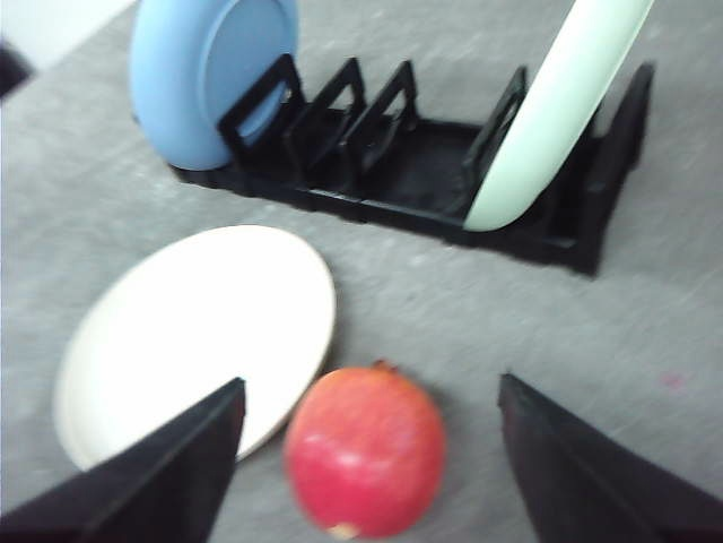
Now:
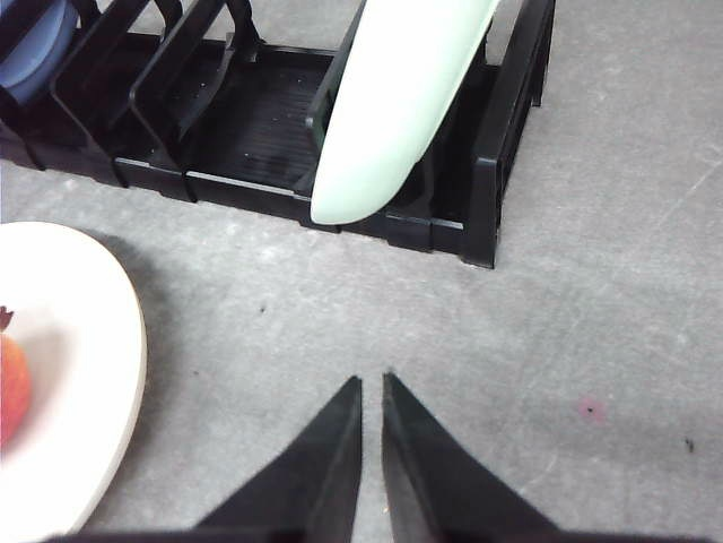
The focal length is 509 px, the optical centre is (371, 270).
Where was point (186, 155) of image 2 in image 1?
[363, 189]
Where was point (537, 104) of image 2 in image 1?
[634, 167]
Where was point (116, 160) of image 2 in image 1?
[311, 191]
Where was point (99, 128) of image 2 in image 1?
[305, 167]
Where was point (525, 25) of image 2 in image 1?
[627, 105]
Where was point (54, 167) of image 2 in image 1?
[261, 196]
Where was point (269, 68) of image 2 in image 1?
[422, 135]
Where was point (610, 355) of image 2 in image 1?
[688, 346]
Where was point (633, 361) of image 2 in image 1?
[706, 351]
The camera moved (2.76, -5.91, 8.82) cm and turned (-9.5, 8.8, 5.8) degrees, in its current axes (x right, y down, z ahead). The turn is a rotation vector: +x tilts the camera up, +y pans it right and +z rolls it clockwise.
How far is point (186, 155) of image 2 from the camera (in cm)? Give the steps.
Same point in image 1: (363, 189)
Lens distortion: small
Corrected for the turn = (363, 189) rotated by (9.5, -8.8, -5.8) degrees = (269, 103)
Shift in x = 269 - 186 = 83 px
Pixels from centre = 269 - 371 = -102 px
Depth = (focal length * move right - pixels from centre * move ahead) / shift = (509 * 2.76 - (-102) * 8.82) / 83 = (1404.84 - (-899.64)) / 83 = 2304.48 / 83 = 27.8 cm
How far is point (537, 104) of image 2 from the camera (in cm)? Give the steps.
Same point in image 1: (634, 167)
Lens distortion: small
Corrected for the turn = (634, 167) rotated by (9.5, -8.8, -5.8) degrees = (537, 63)
Shift in y = 63 - 104 = -41 px
Pixels from centre = 63 - 270 = -207 px
Depth = (focal length * move down - pixels from centre * move ahead) / shift = (509 * (-5.91) - (-207) * 8.82) / (-41) = (-3008.19 - (-1825.74)) / (-41) = -1182.45 / (-41) = 28.8 cm
